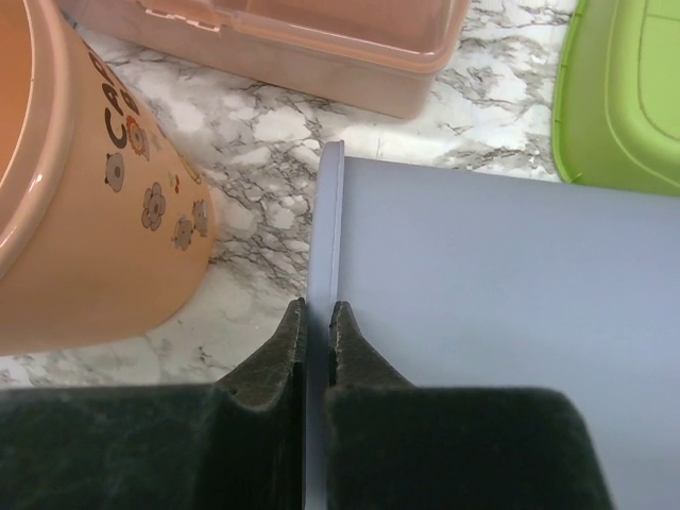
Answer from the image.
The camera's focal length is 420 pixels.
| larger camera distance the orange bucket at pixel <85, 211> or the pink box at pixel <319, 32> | the pink box |
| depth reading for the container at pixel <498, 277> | 15.2 cm |
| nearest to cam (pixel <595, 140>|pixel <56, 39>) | pixel <56, 39> |
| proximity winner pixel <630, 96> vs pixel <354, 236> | pixel <354, 236> |
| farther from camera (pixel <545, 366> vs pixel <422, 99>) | pixel <422, 99> |
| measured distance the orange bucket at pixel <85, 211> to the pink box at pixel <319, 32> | 20.8 cm |
